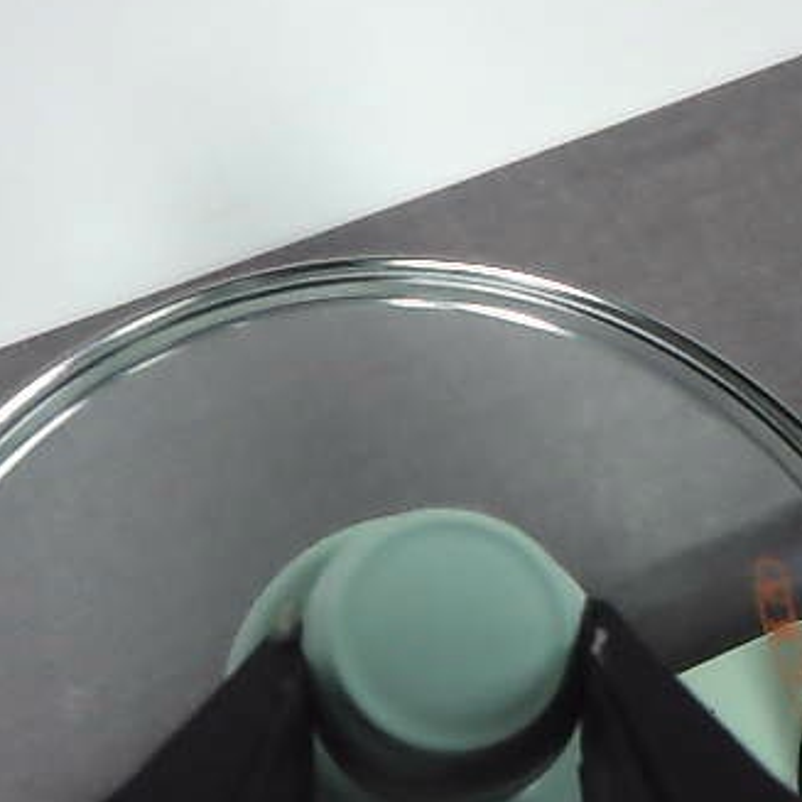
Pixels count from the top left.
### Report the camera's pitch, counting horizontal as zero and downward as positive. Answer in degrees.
57

